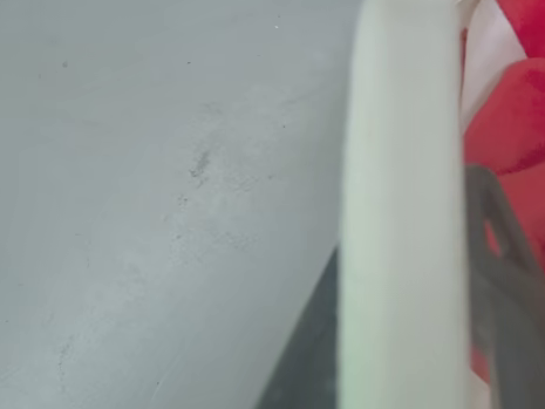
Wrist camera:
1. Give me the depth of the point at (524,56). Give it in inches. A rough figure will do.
6in
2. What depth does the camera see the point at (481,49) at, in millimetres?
158mm
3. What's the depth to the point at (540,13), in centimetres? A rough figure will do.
15cm
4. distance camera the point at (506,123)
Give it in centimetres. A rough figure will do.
15cm
